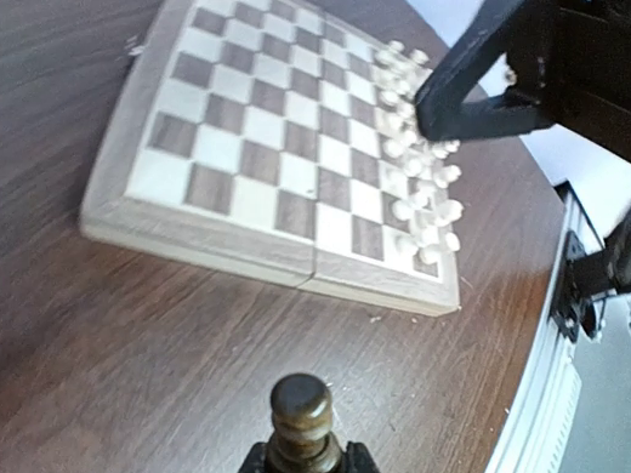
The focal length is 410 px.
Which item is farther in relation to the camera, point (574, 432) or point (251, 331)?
point (574, 432)

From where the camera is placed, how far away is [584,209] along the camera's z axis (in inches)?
26.15

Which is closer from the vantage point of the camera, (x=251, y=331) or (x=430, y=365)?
(x=251, y=331)

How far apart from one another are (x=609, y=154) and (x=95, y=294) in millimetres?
751

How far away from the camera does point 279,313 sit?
261 millimetres

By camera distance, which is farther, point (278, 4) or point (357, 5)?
point (357, 5)

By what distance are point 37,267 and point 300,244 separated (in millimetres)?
160

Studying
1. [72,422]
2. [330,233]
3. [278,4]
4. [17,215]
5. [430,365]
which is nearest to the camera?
[72,422]

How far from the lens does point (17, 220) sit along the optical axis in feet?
0.63

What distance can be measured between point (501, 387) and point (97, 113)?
0.42 metres

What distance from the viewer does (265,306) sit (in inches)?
10.13

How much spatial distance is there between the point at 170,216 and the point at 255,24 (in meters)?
0.20

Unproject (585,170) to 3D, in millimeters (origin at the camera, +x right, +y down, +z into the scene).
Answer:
(482, -121, 617)

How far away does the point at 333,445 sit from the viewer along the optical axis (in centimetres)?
8.2

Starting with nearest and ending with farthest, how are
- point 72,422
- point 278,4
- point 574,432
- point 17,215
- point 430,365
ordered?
point 72,422 → point 17,215 → point 430,365 → point 278,4 → point 574,432

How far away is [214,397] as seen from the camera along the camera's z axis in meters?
0.22

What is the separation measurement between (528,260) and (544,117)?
1.268ft

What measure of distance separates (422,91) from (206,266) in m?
0.18

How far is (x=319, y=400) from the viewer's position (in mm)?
73

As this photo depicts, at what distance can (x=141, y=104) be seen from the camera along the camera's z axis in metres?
0.23

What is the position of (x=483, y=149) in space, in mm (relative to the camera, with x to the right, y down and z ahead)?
(222, -115, 502)

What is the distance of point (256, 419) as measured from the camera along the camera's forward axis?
8.90 inches

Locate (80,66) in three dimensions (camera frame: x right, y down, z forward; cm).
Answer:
(-16.8, -12.5, 24.5)
